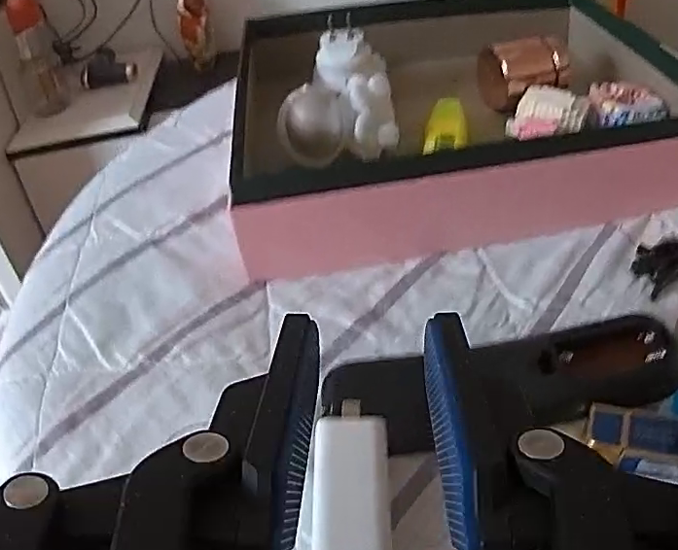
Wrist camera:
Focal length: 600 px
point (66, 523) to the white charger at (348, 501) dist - 109 mm
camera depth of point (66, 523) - 69 mm
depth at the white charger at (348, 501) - 166 mm
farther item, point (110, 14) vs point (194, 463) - point (110, 14)
